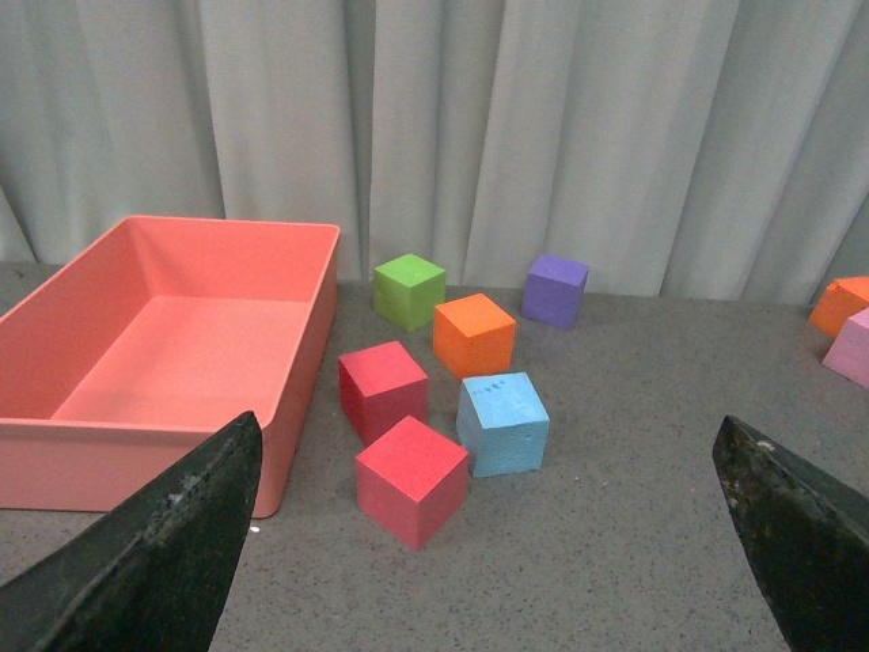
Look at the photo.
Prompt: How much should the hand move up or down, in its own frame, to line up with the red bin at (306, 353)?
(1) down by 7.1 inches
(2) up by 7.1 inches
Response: 1

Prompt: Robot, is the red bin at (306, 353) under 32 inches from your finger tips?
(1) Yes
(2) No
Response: 1

